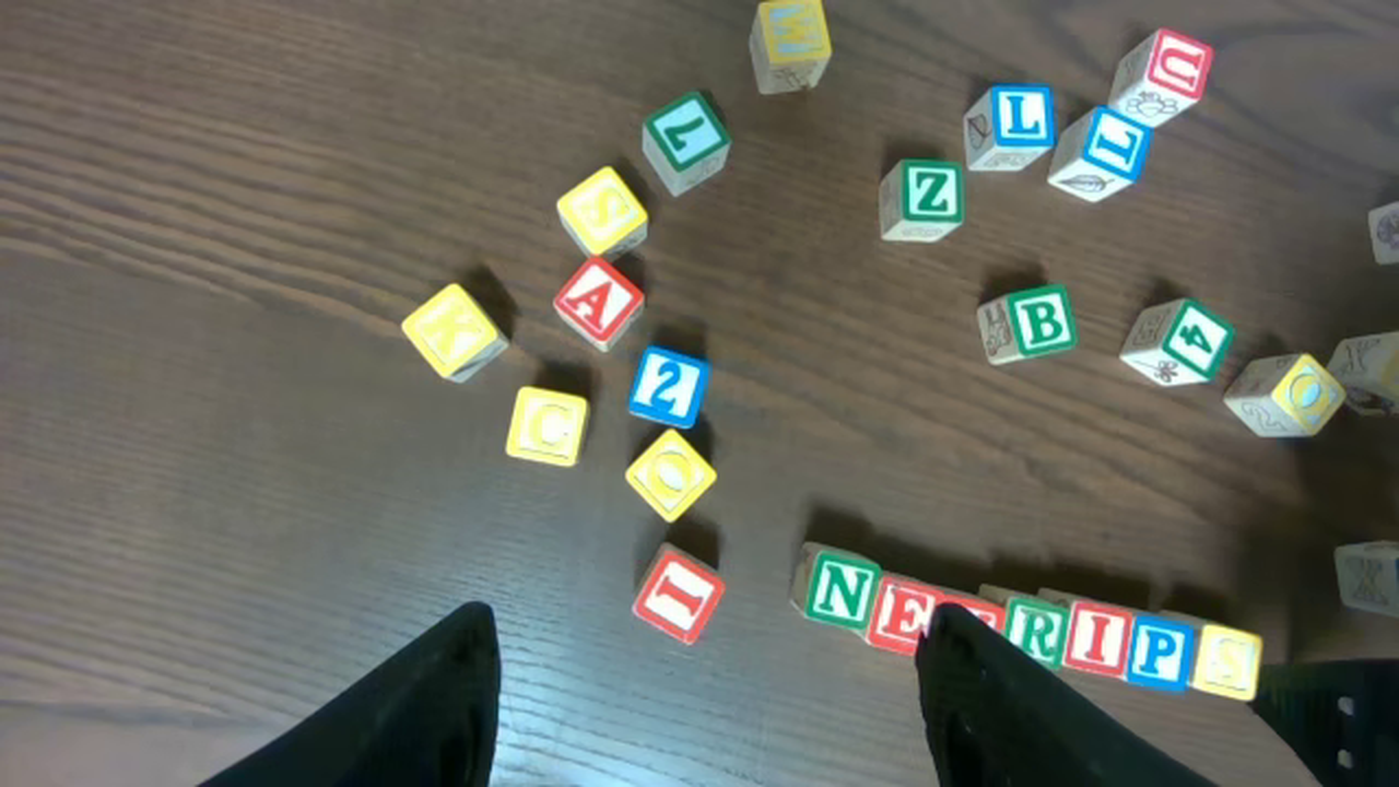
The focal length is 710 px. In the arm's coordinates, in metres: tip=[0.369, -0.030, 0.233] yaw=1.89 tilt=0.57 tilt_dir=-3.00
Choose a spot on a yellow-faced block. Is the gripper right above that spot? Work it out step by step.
Yellow-faced block: pixel (672, 477)
Where the gripper would land: (641, 518)
Gap right in the picture ≈ 0.012 m
Gap up in the picture ≈ 0.019 m
Picture right, in the arm's axes = (cos(yaw), sin(yaw)) = (cos(1.89), sin(1.89)) = (-0.314, 0.949)
Picture up, in the arm's axes = (-sin(yaw), cos(yaw)) = (-0.949, -0.314)
Move = gap right × picture right + gap up × picture up = 0.012 × (-0.314, 0.949) + 0.019 × (-0.949, -0.314) = (-0.022, 0.005) m
New position = tip + move = (0.369, -0.030) + (-0.022, 0.005) = (0.347, -0.025) m
Length of the move = √((-0.022)² + 0.005²) = 0.023 m
Lined up (within 0.02 m)? 0.023 ≥ 0.02, so no
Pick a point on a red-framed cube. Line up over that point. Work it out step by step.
Red-framed cube: pixel (683, 589)
Where the gripper would land: (641, 518)
Gap right in the picture ≈ 0.017 m
Gap up in the picture ≈ -0.028 m
Picture right, in the arm's axes = (cos(yaw), sin(yaw)) = (cos(1.89), sin(1.89)) = (-0.314, 0.949)
Picture up, in the arm's axes = (-sin(yaw), cos(yaw)) = (-0.949, -0.314)
Move = gap right × picture right + gap up × picture up = 0.017 × (-0.314, 0.949) + (-0.028) × (-0.949, -0.314) = (0.021, 0.025) m
New position = tip + move = (0.369, -0.030) + (0.021, 0.025) = (0.390, -0.005) m
Length of the move = √(0.021² + 0.025²) = 0.033 m
Already lined up (within 0.02 m)? 0.033 ≥ 0.02, so no
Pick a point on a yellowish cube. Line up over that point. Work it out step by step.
Yellowish cube: pixel (600, 208)
Where the gripper would land: (641, 518)
Gap right in the picture ≈ -0.022 m
Gap up in the picture ≈ 0.136 m
Picture right, in the arm's axes = (cos(yaw), sin(yaw)) = (cos(1.89), sin(1.89)) = (-0.314, 0.949)
Picture up, in the arm's axes = (-sin(yaw), cos(yaw)) = (-0.949, -0.314)
Move = gap right × picture right + gap up × picture up = -0.022 × (-0.314, 0.949) + 0.136 × (-0.949, -0.314) = (-0.122, -0.064) m
New position = tip + move = (0.369, -0.030) + (-0.122, -0.064) = (0.247, -0.094) m
Length of the move = √((-0.122)² + (-0.064)²) = 0.138 m
Already lined up (within 0.02 m)? 0.138 ≥ 0.02, so no
